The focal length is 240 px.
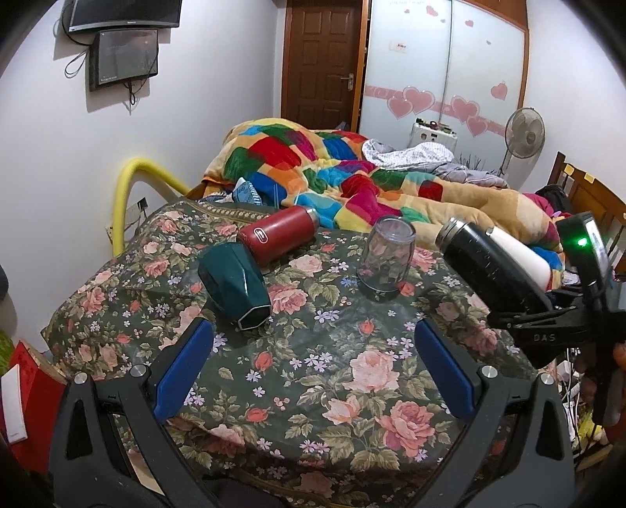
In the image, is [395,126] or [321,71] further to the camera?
[321,71]

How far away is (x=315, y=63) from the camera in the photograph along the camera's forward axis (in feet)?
6.705

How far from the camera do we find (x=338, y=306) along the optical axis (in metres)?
0.291

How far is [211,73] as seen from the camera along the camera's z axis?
1.261 metres

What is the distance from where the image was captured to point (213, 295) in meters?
0.248

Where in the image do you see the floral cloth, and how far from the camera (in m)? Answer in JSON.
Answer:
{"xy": [313, 371], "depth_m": 0.227}

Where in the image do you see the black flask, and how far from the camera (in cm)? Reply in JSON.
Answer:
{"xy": [481, 266], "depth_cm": 20.9}

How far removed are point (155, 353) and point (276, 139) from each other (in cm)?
72.6

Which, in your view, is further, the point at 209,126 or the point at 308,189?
the point at 209,126

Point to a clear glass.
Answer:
(387,258)

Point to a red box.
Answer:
(35, 395)

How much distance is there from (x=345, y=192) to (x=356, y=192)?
10.1cm

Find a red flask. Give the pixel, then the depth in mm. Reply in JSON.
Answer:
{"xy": [278, 238], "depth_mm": 323}

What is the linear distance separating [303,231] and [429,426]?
0.984ft

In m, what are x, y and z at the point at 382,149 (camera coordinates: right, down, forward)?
(0.304, -0.450, 0.959)

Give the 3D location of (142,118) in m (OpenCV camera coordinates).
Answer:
(-0.896, -0.699, 0.876)

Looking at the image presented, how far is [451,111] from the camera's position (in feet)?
5.098

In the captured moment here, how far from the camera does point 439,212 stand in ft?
2.076

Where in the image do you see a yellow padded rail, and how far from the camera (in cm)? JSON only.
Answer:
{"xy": [121, 202], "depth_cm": 86.9}

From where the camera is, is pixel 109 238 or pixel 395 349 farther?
pixel 109 238

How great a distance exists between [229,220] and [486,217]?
731 millimetres

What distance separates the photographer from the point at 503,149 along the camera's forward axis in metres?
1.536

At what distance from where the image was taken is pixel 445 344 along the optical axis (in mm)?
82
